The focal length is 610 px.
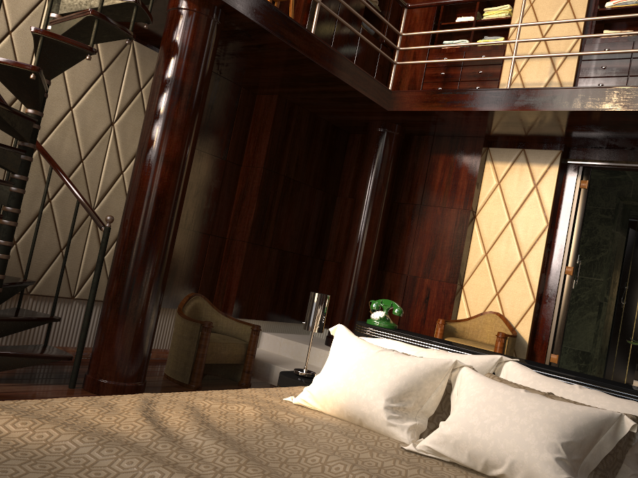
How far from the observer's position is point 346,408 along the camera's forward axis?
6.58ft

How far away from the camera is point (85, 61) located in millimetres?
3885

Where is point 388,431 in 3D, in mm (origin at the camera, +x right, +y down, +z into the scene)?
(216, 595, 1904)

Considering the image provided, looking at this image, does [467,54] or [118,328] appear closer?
[118,328]

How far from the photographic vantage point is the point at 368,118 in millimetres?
5139

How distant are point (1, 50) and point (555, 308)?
411 centimetres

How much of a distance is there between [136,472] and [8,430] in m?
0.34

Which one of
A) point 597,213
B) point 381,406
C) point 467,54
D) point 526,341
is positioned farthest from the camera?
point 597,213

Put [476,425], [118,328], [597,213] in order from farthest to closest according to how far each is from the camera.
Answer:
[597,213], [118,328], [476,425]

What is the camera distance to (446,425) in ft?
5.88

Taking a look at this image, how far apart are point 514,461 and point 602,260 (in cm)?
479

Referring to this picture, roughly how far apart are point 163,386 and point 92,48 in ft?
6.54

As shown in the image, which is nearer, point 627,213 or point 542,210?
point 542,210

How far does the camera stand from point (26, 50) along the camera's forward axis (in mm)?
3600

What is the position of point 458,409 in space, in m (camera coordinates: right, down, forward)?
(0.41, 0.50, 1.81)

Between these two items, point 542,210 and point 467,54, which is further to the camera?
point 467,54

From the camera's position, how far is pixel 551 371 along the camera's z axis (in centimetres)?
235

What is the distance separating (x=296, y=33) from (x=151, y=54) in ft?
3.59

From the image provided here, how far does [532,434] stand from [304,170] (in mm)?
3903

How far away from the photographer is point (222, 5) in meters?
3.41

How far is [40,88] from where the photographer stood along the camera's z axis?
292 cm

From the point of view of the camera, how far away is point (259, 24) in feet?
11.8

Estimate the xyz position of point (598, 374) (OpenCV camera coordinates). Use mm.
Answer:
(2742, 1329, 5988)
